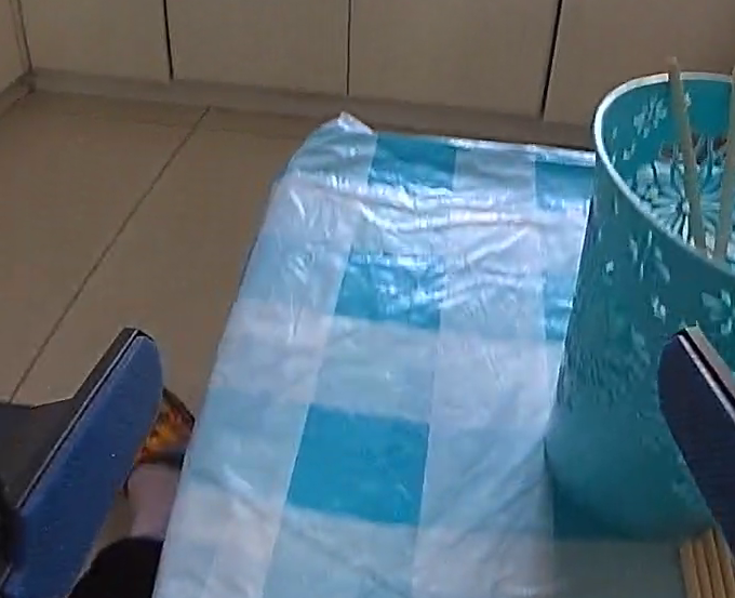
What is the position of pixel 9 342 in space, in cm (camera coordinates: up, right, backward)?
(-8.6, -51.5, -86.6)

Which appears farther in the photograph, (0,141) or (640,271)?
(0,141)

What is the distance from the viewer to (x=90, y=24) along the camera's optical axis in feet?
3.903

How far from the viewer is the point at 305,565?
25.0 centimetres

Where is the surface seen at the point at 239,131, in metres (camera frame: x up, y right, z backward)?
(0.322, -0.254, -1.258)

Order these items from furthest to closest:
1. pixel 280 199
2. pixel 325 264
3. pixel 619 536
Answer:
pixel 280 199 > pixel 325 264 > pixel 619 536

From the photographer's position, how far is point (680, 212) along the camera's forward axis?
25.0cm

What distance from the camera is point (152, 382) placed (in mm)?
112

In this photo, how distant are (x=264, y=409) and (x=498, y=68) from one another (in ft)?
3.232

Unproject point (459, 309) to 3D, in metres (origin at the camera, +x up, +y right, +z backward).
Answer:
(-0.006, 0.049, -0.353)

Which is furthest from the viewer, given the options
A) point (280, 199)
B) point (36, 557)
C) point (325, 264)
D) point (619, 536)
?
point (280, 199)

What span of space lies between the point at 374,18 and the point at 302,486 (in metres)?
1.005

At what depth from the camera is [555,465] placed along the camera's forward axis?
0.278 metres

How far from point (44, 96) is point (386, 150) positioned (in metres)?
1.212

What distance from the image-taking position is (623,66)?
107.4cm

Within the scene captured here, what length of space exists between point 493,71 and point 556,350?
919 millimetres

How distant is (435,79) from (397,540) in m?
1.041

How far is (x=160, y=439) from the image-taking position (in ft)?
2.163

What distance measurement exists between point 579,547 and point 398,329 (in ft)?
0.473

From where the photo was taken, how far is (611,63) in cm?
107.2

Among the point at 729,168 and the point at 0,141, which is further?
the point at 0,141

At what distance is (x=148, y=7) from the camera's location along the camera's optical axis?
1.147 meters

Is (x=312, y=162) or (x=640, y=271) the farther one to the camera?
(x=312, y=162)
